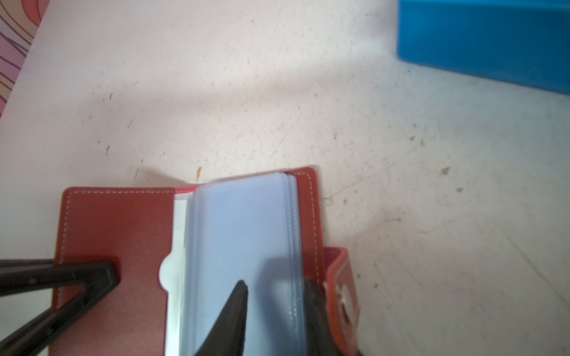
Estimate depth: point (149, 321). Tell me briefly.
12.1cm, roughly.
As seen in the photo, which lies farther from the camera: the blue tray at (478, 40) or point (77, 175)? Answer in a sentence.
That would be point (77, 175).
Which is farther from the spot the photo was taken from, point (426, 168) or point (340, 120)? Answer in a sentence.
Point (340, 120) is further away.
